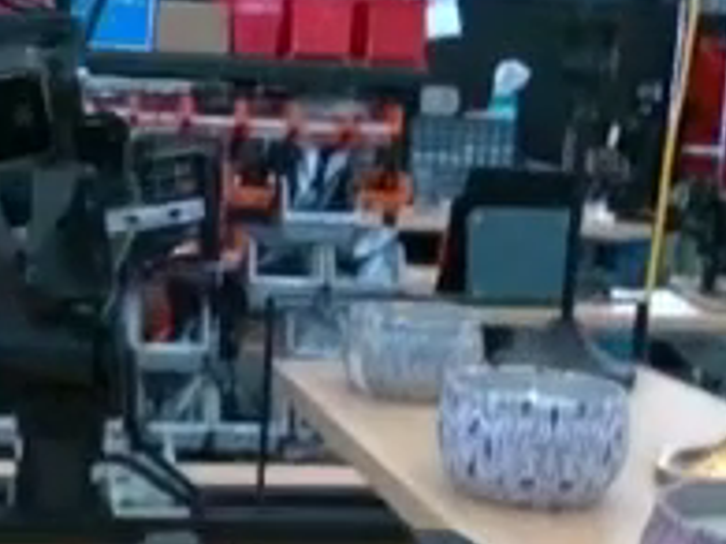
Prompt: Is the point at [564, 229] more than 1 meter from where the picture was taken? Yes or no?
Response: yes

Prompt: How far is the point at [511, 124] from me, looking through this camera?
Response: 5.01 meters

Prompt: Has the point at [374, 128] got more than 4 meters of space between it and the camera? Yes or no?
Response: no

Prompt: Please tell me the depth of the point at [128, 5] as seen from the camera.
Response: 2.27 meters

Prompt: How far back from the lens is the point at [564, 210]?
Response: 2.42 meters

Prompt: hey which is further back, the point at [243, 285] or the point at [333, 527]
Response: the point at [243, 285]

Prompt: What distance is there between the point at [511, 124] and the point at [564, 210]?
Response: 2.63 meters

